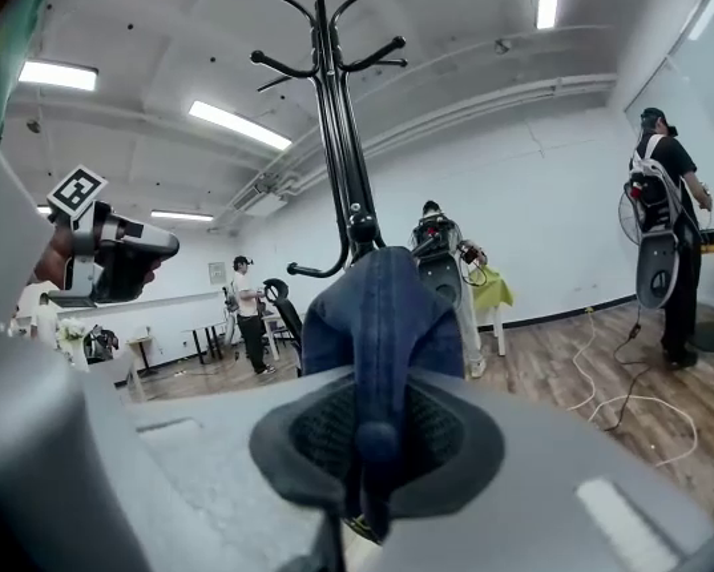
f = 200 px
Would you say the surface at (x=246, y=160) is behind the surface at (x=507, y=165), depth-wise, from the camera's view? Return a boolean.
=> True
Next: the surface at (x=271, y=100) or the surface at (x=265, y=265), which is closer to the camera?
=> surface at (x=271, y=100)
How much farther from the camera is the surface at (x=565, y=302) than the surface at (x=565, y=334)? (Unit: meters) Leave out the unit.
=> 0.27
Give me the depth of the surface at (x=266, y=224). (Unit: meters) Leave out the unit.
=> 4.71
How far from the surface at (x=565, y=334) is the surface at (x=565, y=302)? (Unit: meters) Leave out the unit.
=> 0.56
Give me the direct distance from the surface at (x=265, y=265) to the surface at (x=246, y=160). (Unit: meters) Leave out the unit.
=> 2.56
